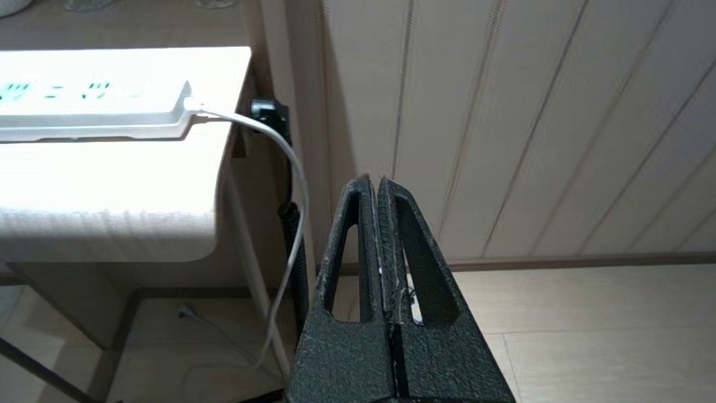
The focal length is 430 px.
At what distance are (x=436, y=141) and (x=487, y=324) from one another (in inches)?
20.43

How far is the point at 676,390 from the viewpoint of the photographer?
97.8cm

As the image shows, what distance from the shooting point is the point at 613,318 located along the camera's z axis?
3.538ft

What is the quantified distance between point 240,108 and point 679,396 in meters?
1.145

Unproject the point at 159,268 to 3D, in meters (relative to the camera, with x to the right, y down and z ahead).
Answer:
(-0.493, 0.165, 1.029)

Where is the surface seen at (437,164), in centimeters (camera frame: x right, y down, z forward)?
(16.0, -7.5, 86.9)

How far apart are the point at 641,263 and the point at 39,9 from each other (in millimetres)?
1392

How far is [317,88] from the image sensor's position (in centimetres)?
71.2

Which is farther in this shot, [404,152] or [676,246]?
[676,246]

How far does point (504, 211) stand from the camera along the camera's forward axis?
998mm

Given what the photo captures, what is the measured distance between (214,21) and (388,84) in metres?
0.335

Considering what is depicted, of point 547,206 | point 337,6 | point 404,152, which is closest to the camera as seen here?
point 337,6

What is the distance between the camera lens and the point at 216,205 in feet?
0.970

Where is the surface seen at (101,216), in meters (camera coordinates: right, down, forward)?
(-0.180, 0.010, 0.288)

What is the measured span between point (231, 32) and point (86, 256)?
259 millimetres

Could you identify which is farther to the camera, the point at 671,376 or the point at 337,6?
the point at 671,376

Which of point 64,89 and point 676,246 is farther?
point 676,246

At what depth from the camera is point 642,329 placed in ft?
3.478

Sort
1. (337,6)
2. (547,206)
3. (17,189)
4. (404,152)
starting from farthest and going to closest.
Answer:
(547,206), (404,152), (337,6), (17,189)

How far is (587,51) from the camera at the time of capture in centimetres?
68.6

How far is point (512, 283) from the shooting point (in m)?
1.138

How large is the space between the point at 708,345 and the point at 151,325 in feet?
4.411

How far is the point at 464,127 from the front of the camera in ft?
2.617
